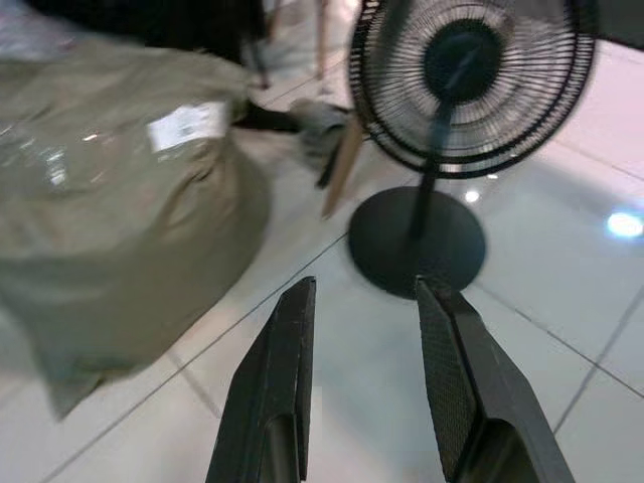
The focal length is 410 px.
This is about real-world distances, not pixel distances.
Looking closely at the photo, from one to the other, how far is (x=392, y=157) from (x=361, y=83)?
0.403 feet

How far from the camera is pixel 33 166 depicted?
608 mm

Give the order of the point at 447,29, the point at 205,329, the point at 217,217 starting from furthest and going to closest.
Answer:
1. the point at 205,329
2. the point at 217,217
3. the point at 447,29

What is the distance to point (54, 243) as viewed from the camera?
581mm

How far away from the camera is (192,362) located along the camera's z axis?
787 millimetres

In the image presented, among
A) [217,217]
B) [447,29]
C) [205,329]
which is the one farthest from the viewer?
[205,329]

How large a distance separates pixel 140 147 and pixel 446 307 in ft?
2.152

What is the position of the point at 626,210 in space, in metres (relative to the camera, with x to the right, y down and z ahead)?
(0.708, -0.060, 0.950)

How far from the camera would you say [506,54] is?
559mm

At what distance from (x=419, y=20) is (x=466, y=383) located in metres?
0.600

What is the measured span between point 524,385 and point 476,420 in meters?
0.012

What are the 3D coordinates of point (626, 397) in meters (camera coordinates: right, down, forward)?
(0.538, 0.287, 0.724)

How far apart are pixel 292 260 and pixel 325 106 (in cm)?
47.2

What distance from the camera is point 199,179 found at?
64.7 cm

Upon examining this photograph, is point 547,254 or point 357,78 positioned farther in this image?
point 547,254

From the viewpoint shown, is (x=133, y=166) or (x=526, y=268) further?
(x=526, y=268)

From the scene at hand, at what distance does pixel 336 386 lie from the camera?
0.749 m

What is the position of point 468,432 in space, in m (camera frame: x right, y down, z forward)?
(0.024, 0.033, 0.068)

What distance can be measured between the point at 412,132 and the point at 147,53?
59.4cm

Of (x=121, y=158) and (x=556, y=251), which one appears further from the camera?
(x=556, y=251)

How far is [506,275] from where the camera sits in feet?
2.849

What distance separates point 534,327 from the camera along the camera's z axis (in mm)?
803

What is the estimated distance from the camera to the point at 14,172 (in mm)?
606
